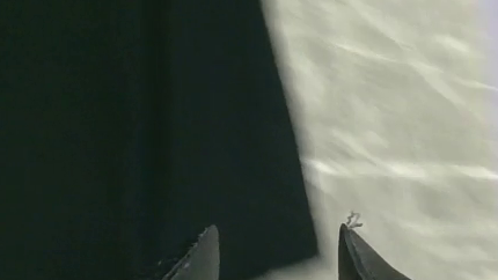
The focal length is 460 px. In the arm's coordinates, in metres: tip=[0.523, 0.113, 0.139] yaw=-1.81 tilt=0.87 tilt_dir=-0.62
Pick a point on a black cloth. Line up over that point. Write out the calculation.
Black cloth: pixel (102, 116)
Spot straight below the gripper: (199, 196)
Gap right in the picture: about -0.051 m
Gap up in the picture: about 0.045 m
Picture right, in the arm's axes = (cos(yaw), sin(yaw)) = (cos(-1.81), sin(-1.81)) = (-0.237, -0.972)
Picture up, in the arm's axes = (-sin(yaw), cos(yaw)) = (0.972, -0.237)
Move = gap right * picture right + gap up * picture up = -0.051 * (-0.237, -0.972) + 0.045 * (0.972, -0.237) = (0.056, 0.039) m
Target = tip + move = (0.523, 0.113) + (0.056, 0.039) = (0.579, 0.152) m
Distance to move = sqrt(0.056^2 + 0.039^2) = 0.068 m
Lined up to begin with (within 0.02 m)? 0.068 >= 0.02, so no
